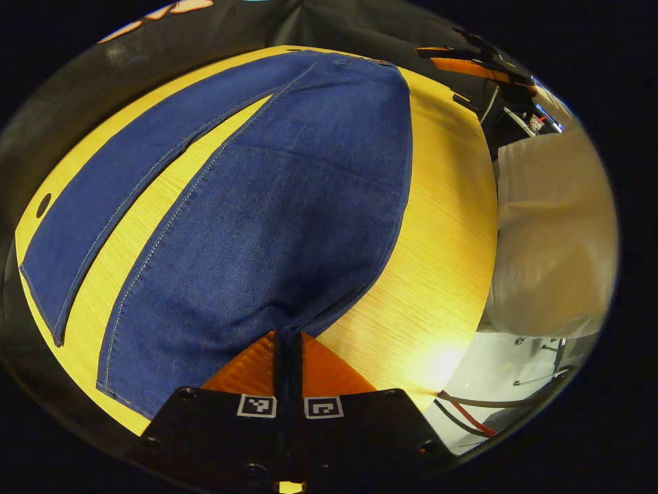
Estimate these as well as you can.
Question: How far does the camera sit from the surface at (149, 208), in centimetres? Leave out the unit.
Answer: 13.3

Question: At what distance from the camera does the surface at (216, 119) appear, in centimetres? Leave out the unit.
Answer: 16.9

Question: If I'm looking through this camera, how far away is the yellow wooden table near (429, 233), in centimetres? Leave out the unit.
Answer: 15.5

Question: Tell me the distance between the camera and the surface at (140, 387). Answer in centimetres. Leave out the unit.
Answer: 8.1

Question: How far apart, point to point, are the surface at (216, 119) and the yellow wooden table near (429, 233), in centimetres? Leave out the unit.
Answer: 23.9

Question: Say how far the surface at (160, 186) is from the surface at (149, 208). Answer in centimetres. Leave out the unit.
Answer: 2.6

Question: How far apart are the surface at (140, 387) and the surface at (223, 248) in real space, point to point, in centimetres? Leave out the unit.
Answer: 14.8

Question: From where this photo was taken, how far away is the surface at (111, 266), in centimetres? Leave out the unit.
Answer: 11.2

